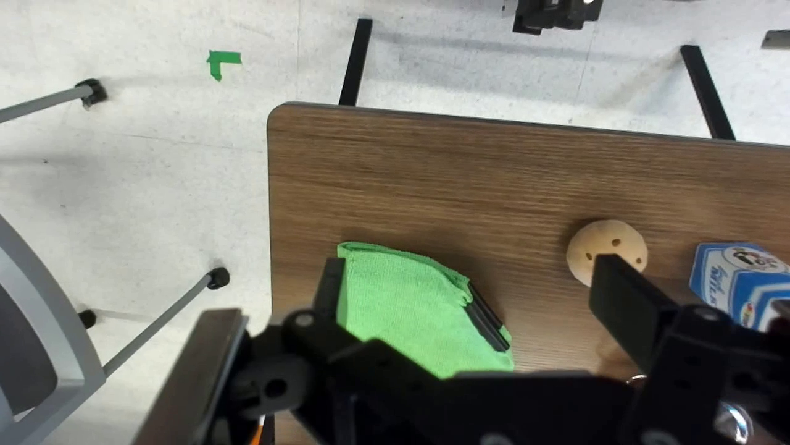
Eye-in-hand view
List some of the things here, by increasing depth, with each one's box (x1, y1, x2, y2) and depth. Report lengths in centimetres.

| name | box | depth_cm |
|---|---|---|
| blue milk carton | [689, 243, 790, 332] | 28.4 |
| green cloth | [337, 242, 514, 378] | 36.9 |
| gray chair | [0, 217, 230, 445] | 76.5 |
| green tape | [207, 51, 242, 82] | 98.8 |

